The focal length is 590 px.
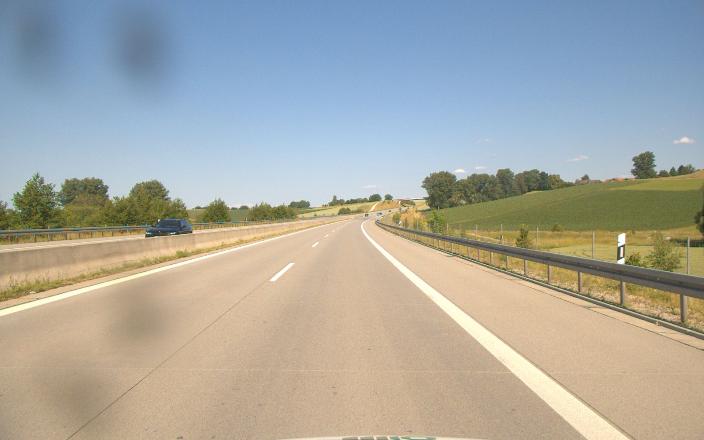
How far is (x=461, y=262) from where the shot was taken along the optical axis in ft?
70.1

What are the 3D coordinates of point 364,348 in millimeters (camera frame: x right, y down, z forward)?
(83, 1517, 7106)

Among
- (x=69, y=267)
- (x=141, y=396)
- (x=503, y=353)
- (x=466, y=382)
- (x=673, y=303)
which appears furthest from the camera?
(x=69, y=267)

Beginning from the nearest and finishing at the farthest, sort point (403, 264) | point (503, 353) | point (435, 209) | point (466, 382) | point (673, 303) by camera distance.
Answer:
point (466, 382) < point (503, 353) < point (673, 303) < point (403, 264) < point (435, 209)

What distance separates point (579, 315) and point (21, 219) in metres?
48.4

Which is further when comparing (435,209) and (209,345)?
(435,209)

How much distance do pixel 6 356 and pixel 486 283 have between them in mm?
10751

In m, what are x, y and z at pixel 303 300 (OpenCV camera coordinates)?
(-1.04, 1.52, 11.23)

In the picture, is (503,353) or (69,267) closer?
(503,353)

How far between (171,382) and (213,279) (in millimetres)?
9227

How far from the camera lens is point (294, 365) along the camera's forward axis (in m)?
6.30

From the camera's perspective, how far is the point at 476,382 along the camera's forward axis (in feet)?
18.7

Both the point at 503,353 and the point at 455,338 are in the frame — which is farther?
the point at 455,338

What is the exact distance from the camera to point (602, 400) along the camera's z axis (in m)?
5.12

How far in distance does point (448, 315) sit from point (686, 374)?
4.05 m

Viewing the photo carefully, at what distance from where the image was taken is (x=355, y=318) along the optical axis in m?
9.19

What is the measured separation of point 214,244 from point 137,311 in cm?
1973

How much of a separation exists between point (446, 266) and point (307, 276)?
5638mm

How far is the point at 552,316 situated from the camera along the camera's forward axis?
9.66m

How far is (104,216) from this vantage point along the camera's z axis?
64.5 meters

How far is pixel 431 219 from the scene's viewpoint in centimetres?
7567

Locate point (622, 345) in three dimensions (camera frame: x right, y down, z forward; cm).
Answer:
(328, 153, 735)

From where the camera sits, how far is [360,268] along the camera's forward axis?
18378 millimetres
